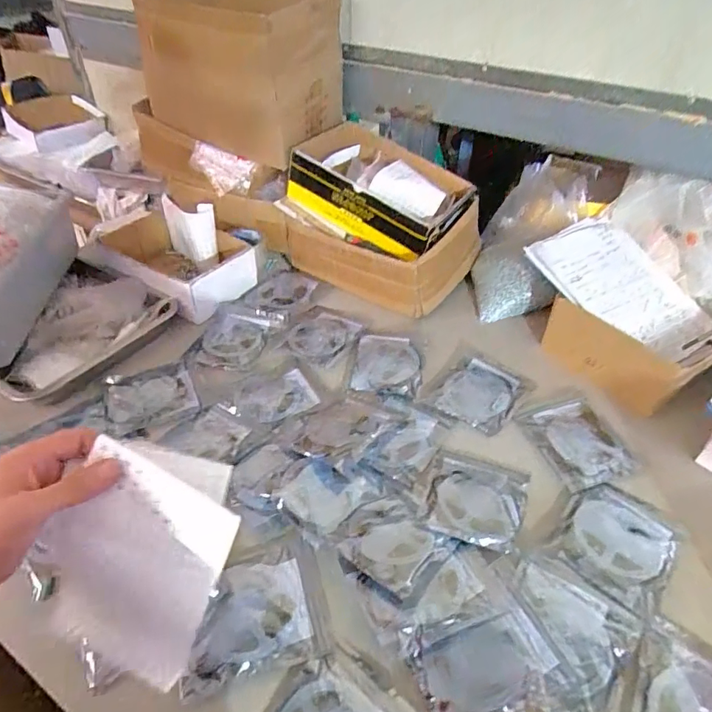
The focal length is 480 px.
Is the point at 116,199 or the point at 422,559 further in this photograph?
the point at 116,199

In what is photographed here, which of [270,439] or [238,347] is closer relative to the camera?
[270,439]

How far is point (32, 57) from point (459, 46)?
201.8 centimetres

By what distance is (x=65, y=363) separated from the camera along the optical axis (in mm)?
753

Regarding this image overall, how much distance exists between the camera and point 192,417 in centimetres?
70.3

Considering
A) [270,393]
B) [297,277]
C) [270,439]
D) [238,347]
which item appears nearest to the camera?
[270,439]

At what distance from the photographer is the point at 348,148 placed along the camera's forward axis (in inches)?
38.45

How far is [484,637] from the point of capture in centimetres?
48.0

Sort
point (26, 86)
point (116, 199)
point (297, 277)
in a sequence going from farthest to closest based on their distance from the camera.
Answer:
1. point (26, 86)
2. point (116, 199)
3. point (297, 277)

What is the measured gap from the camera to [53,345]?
0.786 m

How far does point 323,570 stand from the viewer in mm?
537

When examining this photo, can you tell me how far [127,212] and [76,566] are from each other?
3.326 feet

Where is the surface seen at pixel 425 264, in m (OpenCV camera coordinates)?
(0.120, -0.158, 0.830)

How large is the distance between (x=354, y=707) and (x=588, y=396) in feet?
1.779

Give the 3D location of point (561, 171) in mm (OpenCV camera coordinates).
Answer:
(421, -379, 992)

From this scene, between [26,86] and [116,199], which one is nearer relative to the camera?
[116,199]

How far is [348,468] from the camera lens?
24.68 inches

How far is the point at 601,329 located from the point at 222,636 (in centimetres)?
68.5

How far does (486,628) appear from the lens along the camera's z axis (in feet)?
1.593

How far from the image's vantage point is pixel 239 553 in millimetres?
559

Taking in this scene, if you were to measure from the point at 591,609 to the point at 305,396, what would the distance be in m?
0.452

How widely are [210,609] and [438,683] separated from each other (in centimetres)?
24.0

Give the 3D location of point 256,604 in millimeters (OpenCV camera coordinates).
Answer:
(-105, 262, 510)
